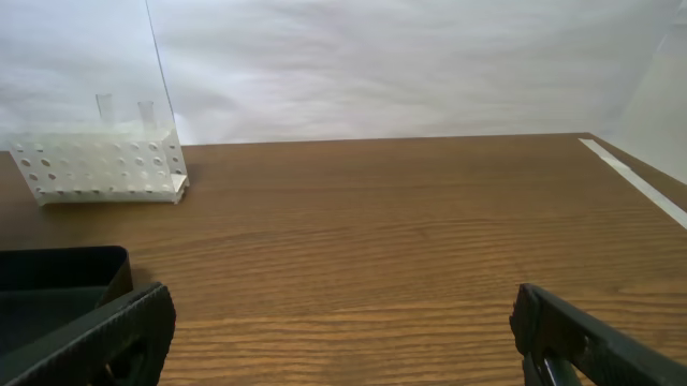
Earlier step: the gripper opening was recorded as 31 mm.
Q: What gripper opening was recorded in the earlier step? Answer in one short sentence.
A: The recorded gripper opening was 31 mm.
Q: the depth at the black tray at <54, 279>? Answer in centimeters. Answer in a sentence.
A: The camera depth at the black tray at <54, 279> is 31.7 cm.
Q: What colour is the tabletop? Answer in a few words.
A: brown
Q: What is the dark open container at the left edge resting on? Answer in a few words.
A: the wooden table
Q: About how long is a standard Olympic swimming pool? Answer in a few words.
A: 50 metres
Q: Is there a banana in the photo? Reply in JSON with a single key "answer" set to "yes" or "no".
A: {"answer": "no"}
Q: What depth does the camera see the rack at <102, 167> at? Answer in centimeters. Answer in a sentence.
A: The camera sees the rack at <102, 167> at a depth of 42.4 cm.
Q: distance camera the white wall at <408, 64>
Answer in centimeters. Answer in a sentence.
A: Along the camera's viewing axis, the white wall at <408, 64> is 56.6 cm out.
